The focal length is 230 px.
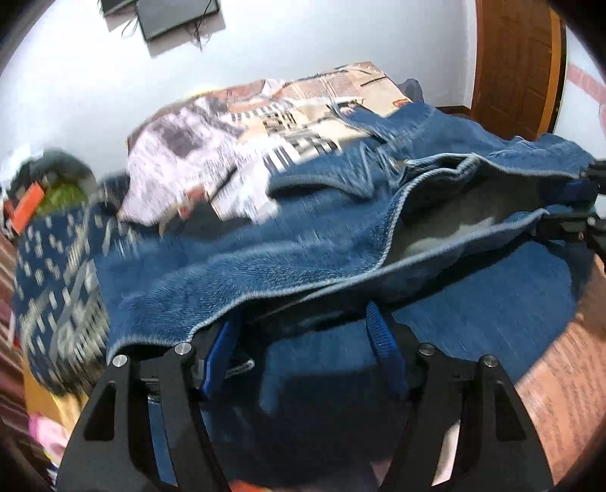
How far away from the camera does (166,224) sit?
0.28m

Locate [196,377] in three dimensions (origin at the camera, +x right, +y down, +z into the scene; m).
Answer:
(-0.035, 0.043, 0.061)

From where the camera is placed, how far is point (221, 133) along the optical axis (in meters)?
0.42

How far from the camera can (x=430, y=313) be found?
0.12 m

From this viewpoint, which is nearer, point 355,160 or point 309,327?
point 309,327

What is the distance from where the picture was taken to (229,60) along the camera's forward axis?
892 mm

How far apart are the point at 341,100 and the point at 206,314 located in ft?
1.88

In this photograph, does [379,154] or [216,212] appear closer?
[379,154]

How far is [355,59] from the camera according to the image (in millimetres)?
1072

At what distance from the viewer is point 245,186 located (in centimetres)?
26.7

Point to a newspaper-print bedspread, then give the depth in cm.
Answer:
(326, 95), 48.9 cm

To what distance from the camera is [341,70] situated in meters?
0.53

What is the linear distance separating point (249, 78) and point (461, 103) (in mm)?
1865

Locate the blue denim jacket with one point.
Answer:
(265, 261)

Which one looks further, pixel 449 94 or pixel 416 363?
pixel 449 94

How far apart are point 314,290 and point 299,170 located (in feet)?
0.34

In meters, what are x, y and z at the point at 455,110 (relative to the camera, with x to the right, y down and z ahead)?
(1.368, -1.214, 1.521)

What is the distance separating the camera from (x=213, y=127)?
0.43 metres

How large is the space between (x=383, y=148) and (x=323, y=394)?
0.18m
